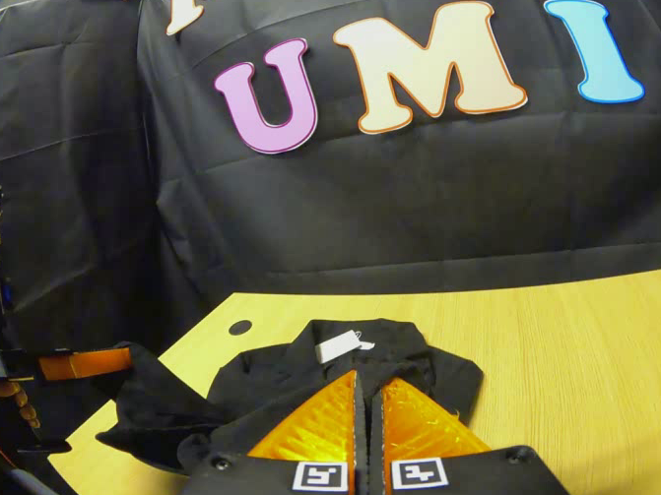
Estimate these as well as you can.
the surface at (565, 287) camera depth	46 centimetres
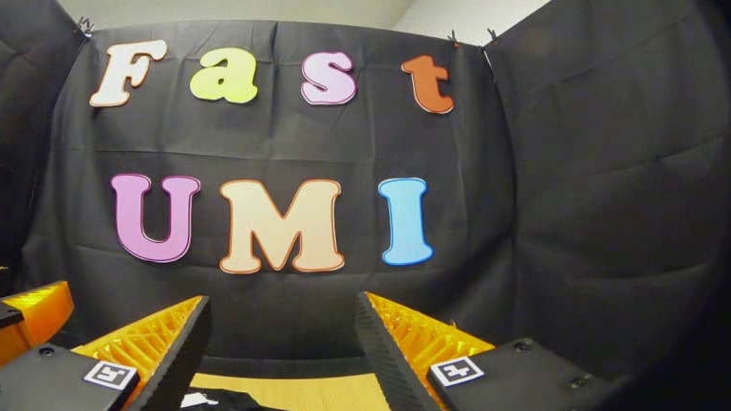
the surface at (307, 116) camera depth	95 centimetres
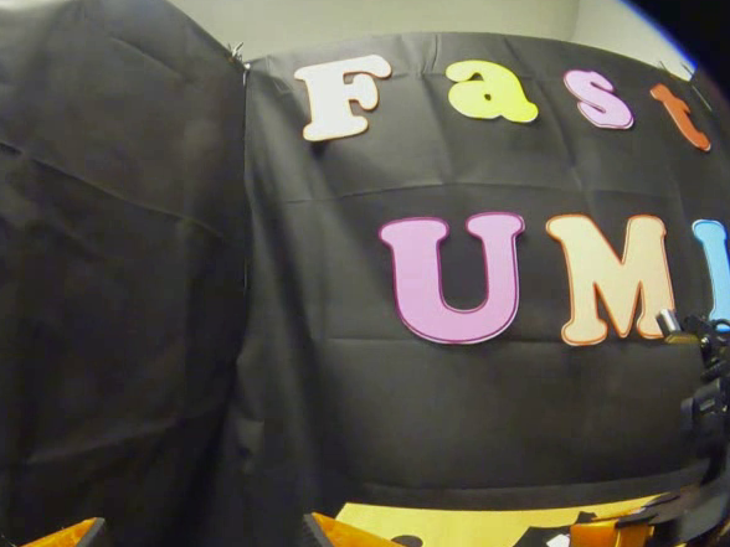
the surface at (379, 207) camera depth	91 centimetres
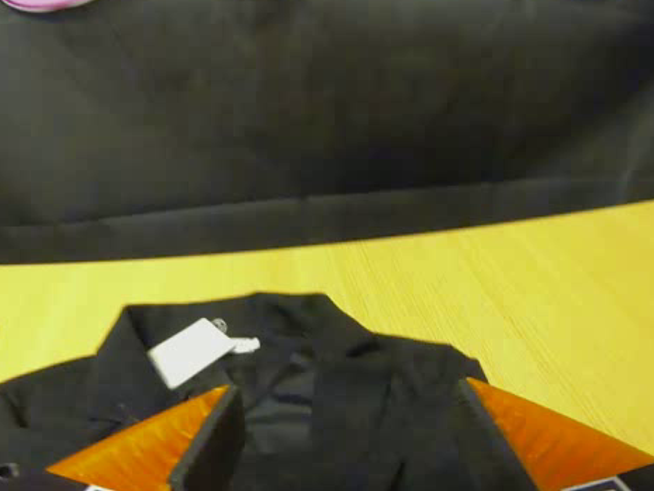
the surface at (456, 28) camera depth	50 centimetres
